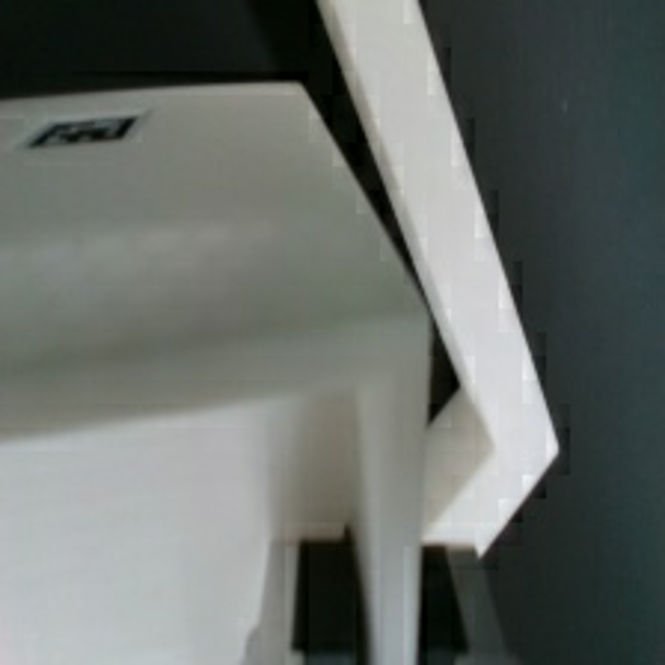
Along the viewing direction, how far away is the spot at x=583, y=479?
0.223 meters
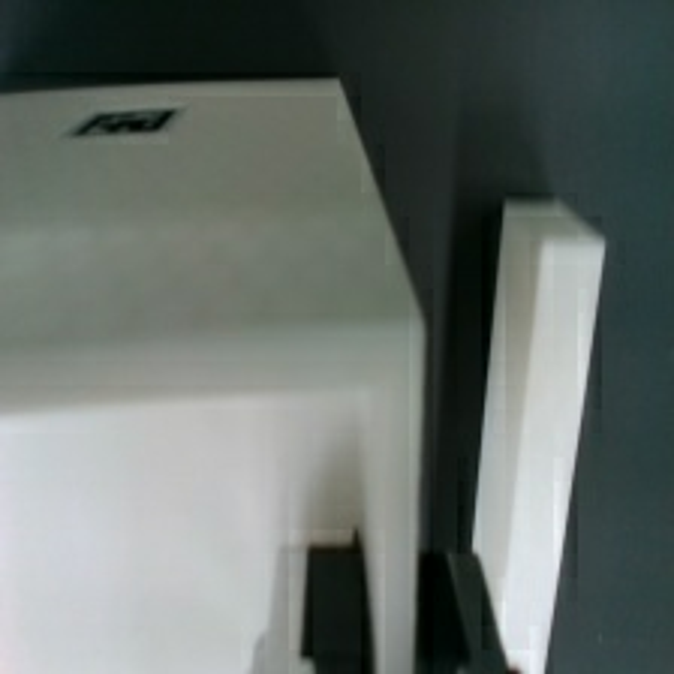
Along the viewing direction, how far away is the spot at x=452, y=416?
0.194 meters
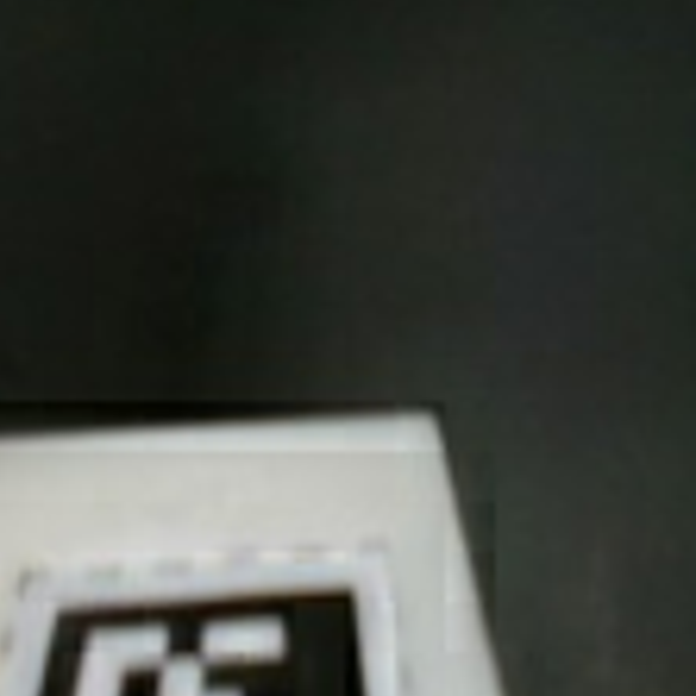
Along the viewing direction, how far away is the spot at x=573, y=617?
0.142 meters
